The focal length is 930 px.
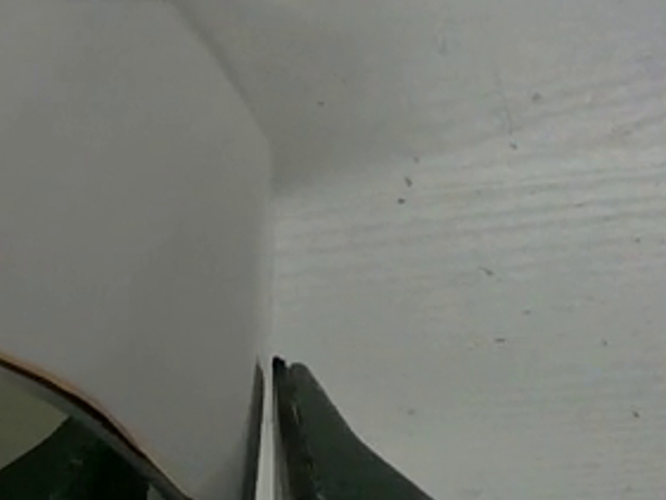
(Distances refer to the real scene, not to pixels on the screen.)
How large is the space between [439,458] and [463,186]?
2.89 inches

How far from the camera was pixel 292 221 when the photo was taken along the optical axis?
0.211m

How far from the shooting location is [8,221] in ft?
0.330

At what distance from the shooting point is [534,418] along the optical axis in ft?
0.754

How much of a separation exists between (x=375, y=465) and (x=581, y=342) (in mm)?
132

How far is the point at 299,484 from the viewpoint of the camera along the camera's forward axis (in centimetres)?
10.2

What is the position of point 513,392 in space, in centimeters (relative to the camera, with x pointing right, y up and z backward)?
(4.3, -3.4, -22.7)

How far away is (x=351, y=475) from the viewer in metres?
0.095

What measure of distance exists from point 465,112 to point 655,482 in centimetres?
10.8

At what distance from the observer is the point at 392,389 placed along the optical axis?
0.751 ft

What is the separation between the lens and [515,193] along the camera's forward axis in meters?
0.206

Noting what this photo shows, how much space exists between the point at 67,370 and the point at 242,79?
0.120 m

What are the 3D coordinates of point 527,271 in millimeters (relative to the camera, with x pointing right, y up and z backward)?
(44, -5, -214)

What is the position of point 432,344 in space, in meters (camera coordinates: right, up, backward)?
(0.023, -0.023, -0.223)

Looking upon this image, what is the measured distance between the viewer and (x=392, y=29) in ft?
0.632

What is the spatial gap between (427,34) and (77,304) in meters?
0.119

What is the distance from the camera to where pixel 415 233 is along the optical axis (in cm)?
21.1
